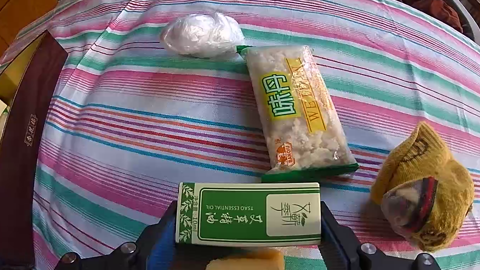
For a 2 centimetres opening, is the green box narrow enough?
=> No
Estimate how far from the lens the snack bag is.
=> It's roughly 13 centimetres from the lens.
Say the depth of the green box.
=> Estimated at 10 centimetres.
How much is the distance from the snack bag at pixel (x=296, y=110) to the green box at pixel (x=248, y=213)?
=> Best guess: 7 centimetres.
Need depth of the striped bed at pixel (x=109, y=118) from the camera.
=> Around 16 centimetres.
